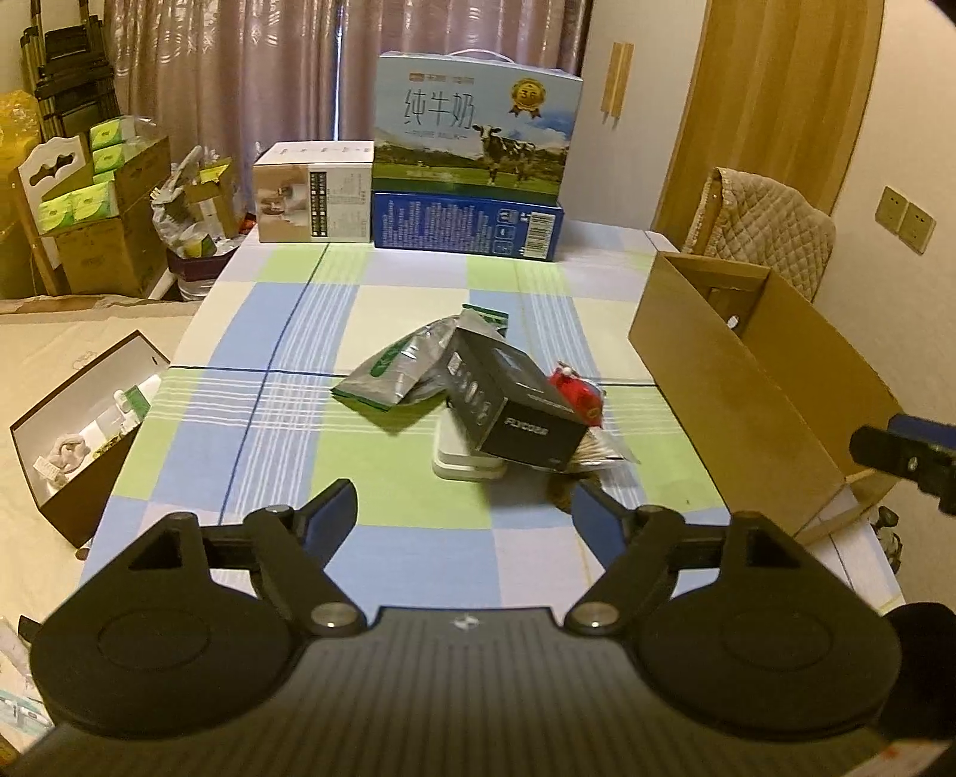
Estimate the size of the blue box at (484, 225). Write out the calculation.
Real size ≈ 28.1 cm
Endpoints: (371, 217), (560, 231)
Apparent size = √((560 - 371)² + (231 - 217)²) = 190 px
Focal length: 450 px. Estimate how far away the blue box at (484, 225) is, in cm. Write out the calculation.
Depth = focal length × real size / apparent size = 450 × 28.1 / 190 = 66.6 cm
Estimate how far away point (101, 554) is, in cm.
25.4
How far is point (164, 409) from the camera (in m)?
0.38
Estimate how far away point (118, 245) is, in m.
0.86
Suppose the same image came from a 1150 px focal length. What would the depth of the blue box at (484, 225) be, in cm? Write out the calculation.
Depth = focal length × real size / apparent size = 1150 × 28.1 / 190 = 170.1 cm
